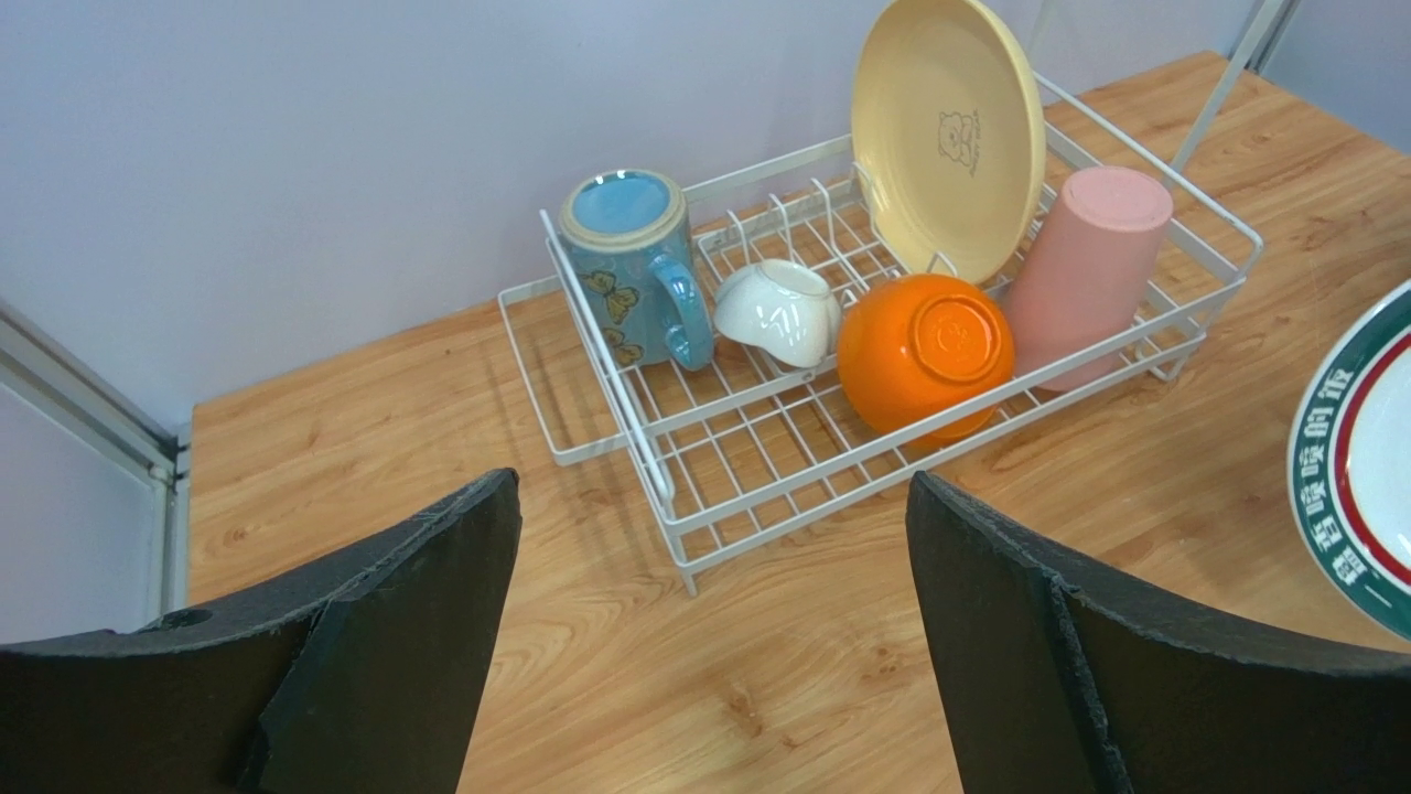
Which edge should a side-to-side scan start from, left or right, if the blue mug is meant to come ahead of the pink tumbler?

Left.

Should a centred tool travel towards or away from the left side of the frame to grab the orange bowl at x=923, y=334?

Away from.

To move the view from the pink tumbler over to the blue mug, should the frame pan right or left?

Left.

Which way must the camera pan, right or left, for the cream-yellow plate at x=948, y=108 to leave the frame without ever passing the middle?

Left.

